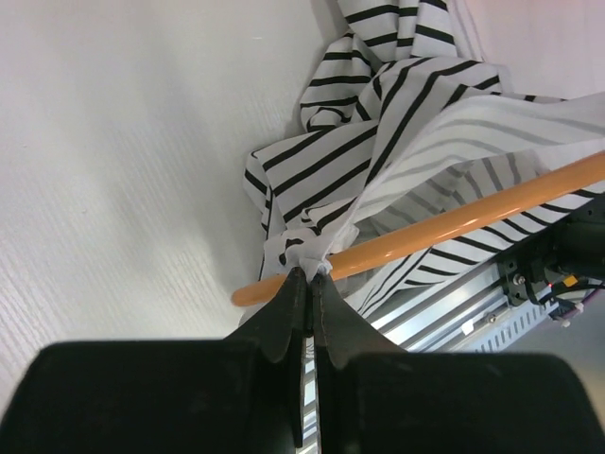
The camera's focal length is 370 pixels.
depth of the spot at 410,320
(Unit: centimetres) A rough figure will do.
=> 38
Between the spot at 387,138 and the spot at 410,320, what's the distance? (Unit: centimetres) A rough figure will do.
=> 21
Is the spot at 303,254 set back farther from the camera than the spot at 524,40?
=> no
In this picture, how far from the camera is the spot at 35,223? (Unit: centimetres) A rough figure will do.
=> 24
How far is the spot at 320,306 from where the picture was taken? (Unit: centimetres) A rough figure will do.
=> 10
From the spot at 432,301, how far is the spot at 35,223? (Unit: centimetres) A rough figure will do.
=> 35
Who is nearer to the camera, the spot at 387,138 or the spot at 432,301?
=> spot at 387,138
What's the 3D distance the spot at 320,306 to the spot at 524,40? (Unit: centimetres) A rough figure will do.
=> 41
